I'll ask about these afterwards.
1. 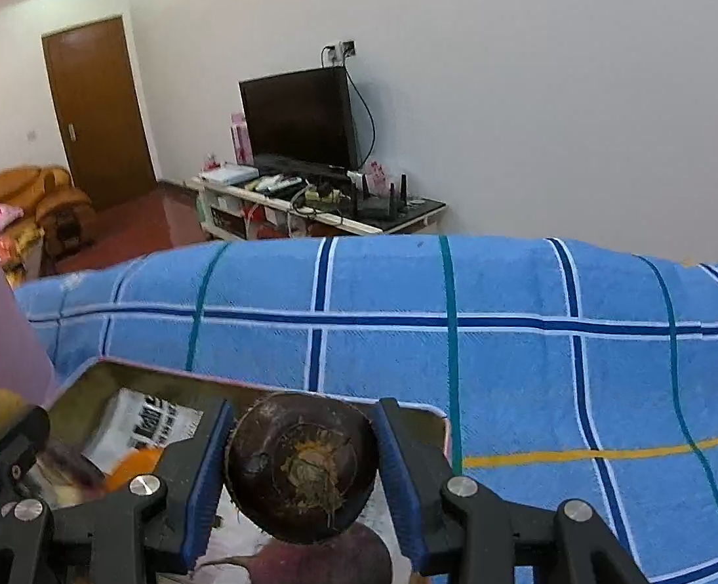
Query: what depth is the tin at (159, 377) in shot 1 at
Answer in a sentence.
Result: The tin at (159, 377) in shot 1 sits about 0.20 m away.
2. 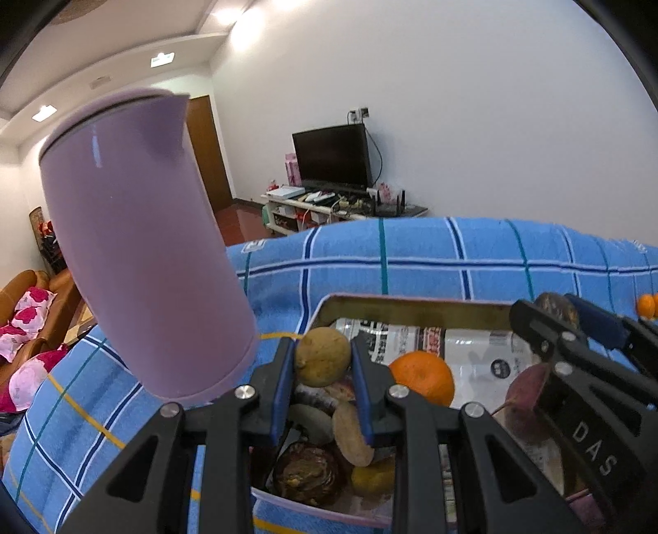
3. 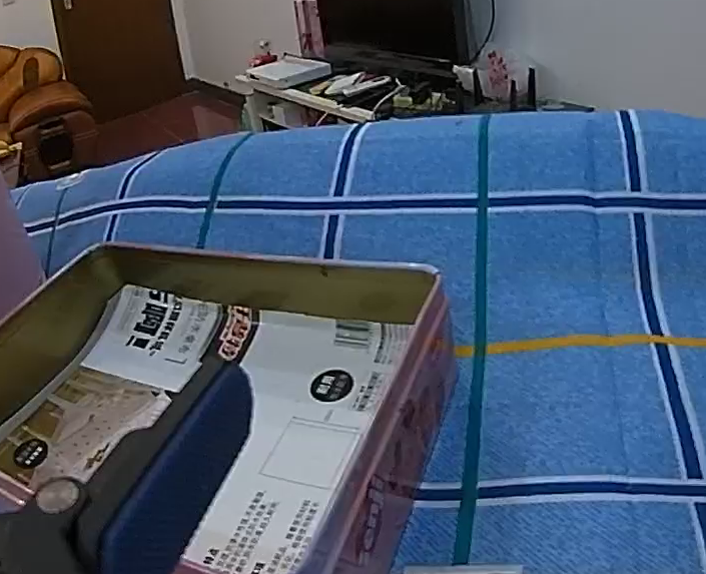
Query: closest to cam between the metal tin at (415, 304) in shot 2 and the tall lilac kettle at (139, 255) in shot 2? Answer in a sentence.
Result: Pretty sure it's the tall lilac kettle.
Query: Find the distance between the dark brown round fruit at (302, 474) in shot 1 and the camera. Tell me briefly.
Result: About 0.09 m.
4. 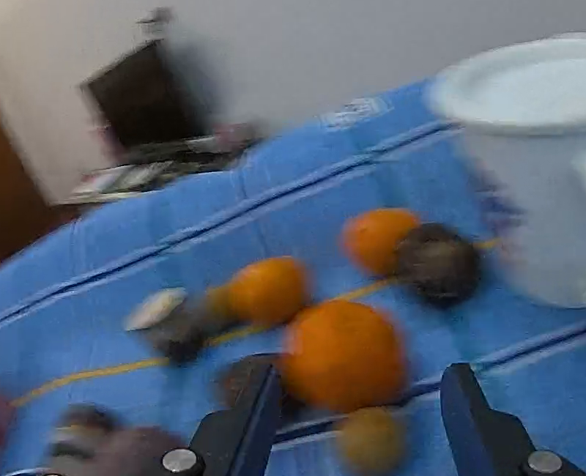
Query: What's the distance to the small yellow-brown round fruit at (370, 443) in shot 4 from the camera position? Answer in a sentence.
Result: It's about 0.14 m away.
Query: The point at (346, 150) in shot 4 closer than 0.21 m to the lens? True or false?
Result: false
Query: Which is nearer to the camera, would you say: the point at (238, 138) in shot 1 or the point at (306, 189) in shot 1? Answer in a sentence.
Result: It's the point at (306, 189) in shot 1.
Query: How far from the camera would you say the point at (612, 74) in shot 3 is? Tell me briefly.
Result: 1.37 m.
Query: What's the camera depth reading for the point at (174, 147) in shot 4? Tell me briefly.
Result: Somewhere near 1.86 m.
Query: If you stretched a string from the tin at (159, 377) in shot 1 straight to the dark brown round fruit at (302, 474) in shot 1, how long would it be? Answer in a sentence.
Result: It's about 0.14 m.
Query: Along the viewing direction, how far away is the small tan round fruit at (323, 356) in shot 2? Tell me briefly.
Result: Maybe 0.11 m.
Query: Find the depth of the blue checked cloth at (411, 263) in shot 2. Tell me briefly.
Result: 0.23 m.
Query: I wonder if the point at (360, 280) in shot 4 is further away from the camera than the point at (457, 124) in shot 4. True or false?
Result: true
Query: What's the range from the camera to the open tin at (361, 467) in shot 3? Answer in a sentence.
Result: It's roughly 0.17 m from the lens.
